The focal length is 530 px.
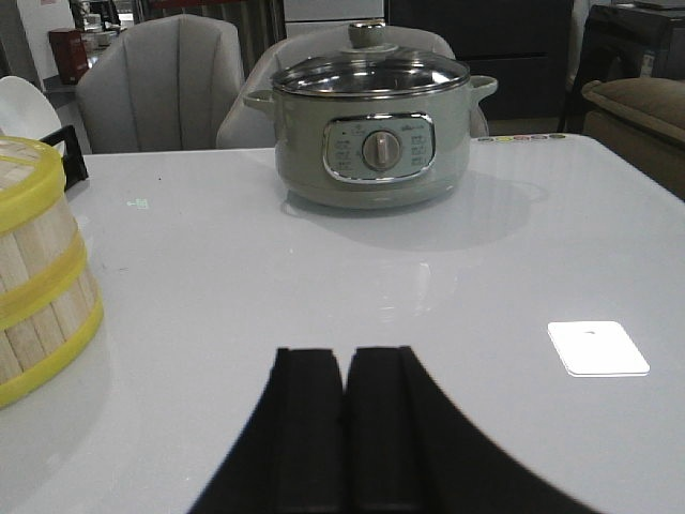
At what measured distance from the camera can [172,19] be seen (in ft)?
4.84

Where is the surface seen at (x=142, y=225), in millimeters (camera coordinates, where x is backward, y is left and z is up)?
(-620, 230, 22)

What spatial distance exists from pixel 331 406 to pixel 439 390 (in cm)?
2.1

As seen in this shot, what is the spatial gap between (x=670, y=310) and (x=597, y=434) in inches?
6.50

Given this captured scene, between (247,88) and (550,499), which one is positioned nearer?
(550,499)

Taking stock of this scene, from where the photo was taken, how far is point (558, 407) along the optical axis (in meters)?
0.34

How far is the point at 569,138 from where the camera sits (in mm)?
831

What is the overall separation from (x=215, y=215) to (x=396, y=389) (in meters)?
0.56

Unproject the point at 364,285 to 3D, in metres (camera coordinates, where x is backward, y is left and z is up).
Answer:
(-0.473, -0.023, -0.037)

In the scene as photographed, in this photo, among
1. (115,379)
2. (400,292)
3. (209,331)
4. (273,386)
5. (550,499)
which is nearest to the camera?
(550,499)

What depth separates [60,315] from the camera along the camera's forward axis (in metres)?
0.39

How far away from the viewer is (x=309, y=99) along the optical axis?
0.56m

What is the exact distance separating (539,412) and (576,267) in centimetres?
20.0

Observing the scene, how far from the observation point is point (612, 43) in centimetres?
185.4

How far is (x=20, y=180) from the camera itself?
365 millimetres

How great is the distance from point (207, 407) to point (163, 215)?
13.64 inches

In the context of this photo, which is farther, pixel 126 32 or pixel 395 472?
pixel 126 32

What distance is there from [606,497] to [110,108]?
1.48m

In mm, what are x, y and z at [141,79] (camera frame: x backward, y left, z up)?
(-1472, 547, 456)

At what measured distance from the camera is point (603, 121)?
4.999ft

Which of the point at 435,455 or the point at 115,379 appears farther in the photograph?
the point at 115,379

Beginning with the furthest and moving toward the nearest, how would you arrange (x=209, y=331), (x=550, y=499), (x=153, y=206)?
(x=153, y=206) > (x=209, y=331) > (x=550, y=499)

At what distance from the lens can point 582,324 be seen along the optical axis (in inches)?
16.10
